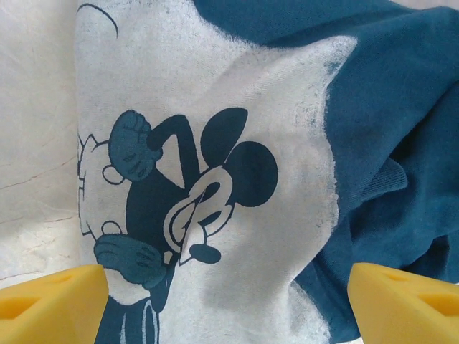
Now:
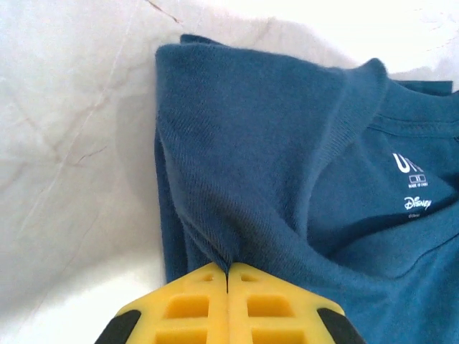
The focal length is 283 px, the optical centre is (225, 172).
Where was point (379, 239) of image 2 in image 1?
out of view
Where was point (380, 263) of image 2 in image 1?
out of view
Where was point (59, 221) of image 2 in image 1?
out of view
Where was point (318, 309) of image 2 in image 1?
on the gripper
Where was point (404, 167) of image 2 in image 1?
out of view
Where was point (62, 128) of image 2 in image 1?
out of view
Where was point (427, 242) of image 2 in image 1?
out of view
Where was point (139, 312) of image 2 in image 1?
on the gripper
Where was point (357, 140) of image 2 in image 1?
out of view
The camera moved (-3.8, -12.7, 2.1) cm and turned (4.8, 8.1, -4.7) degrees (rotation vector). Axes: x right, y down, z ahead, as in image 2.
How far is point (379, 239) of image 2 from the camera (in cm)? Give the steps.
In image 1: out of view, so can't triangulate
Depth ≈ 13.6 cm
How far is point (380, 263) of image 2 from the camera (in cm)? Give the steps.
In image 1: out of view, so can't triangulate
Depth ≈ 13.2 cm
